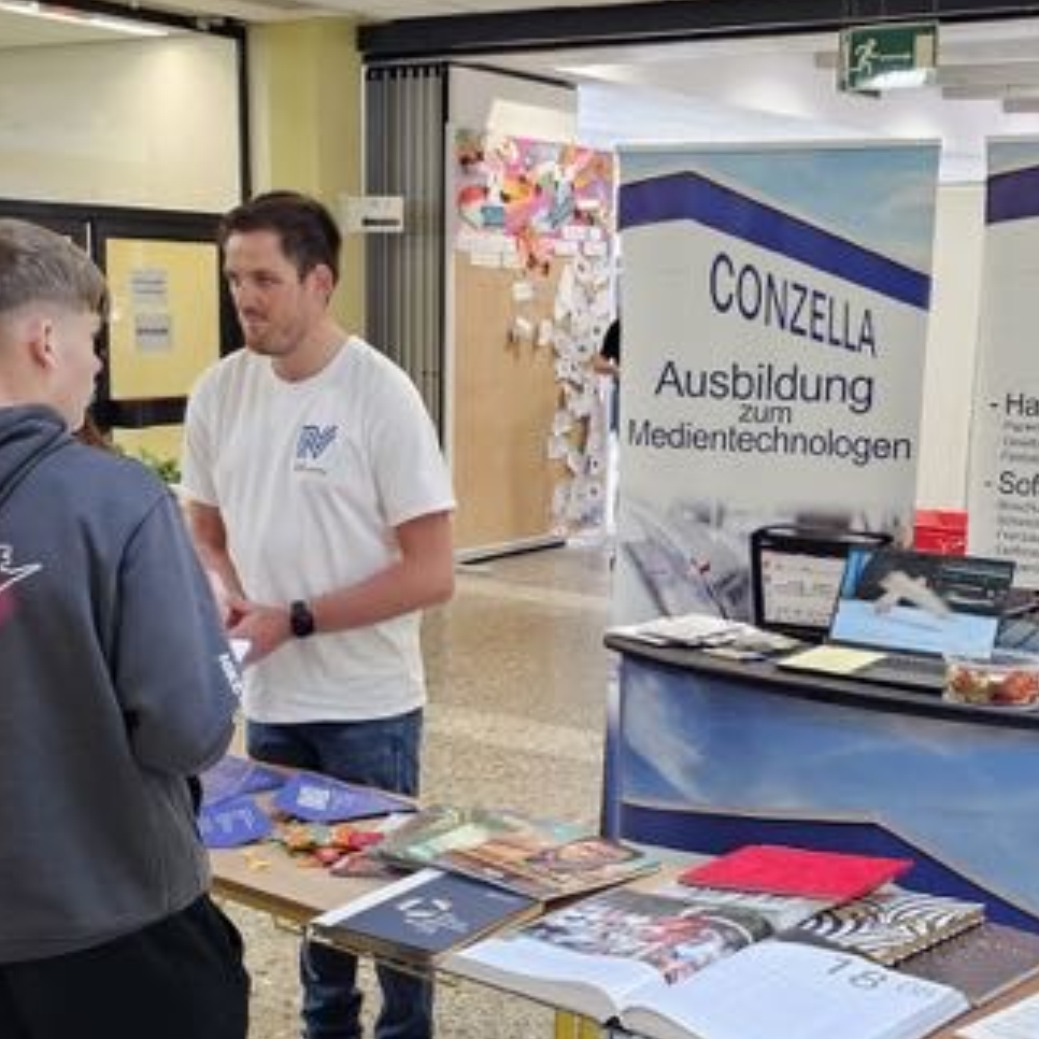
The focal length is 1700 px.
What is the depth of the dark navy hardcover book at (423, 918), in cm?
212.9
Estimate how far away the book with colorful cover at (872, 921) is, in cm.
215.4
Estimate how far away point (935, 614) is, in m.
3.139
